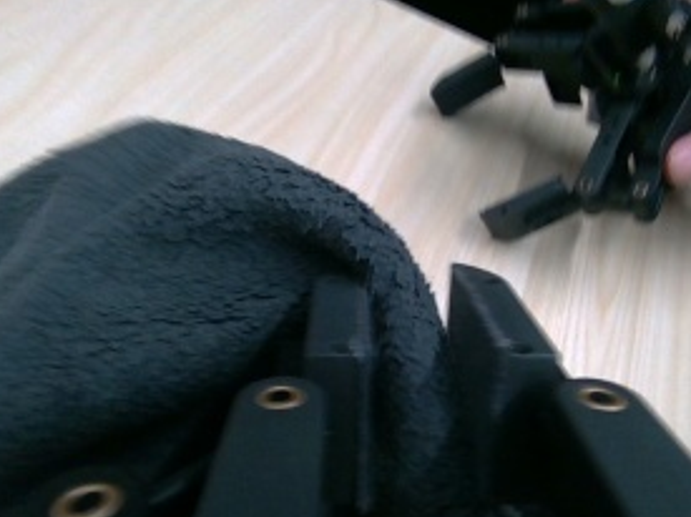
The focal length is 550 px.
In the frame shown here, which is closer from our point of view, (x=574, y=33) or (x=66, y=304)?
(x=66, y=304)

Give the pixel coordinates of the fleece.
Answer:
(204, 350)

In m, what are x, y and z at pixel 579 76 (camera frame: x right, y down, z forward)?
(0.117, -0.091, 0.271)

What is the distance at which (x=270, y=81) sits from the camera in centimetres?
30.8

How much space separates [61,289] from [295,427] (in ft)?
0.195

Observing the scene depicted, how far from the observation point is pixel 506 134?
33.2cm

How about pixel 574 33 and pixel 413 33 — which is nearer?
pixel 574 33

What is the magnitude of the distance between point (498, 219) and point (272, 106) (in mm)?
134

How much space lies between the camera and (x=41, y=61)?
0.274 m

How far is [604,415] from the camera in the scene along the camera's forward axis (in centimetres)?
6.4

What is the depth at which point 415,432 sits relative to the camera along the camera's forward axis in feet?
0.275

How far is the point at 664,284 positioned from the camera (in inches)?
10.91

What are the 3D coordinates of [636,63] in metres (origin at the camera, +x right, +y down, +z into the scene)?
(0.132, -0.088, 0.244)

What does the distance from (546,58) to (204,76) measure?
0.592ft

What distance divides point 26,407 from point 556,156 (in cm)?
31.2

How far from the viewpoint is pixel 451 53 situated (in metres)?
0.381

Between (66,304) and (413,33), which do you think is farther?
(413,33)

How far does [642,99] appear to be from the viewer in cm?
24.4
